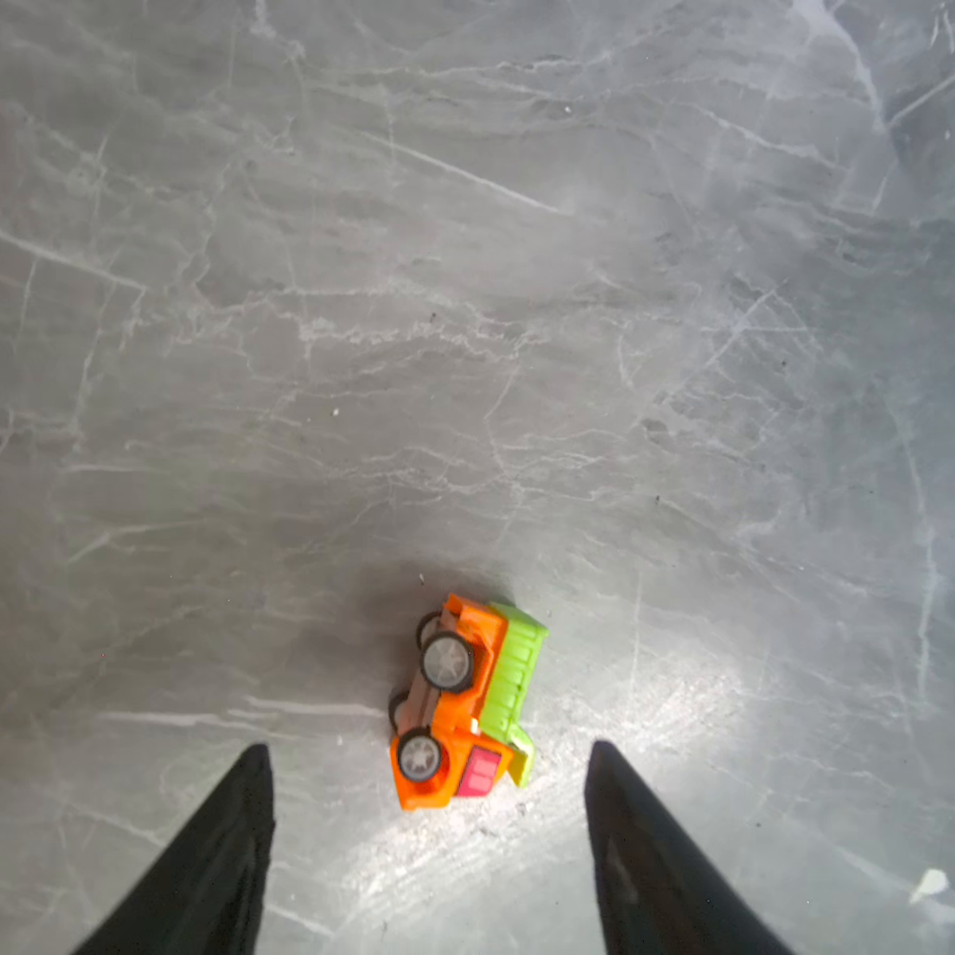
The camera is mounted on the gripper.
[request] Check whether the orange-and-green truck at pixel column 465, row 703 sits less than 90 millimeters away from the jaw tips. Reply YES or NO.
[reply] YES.
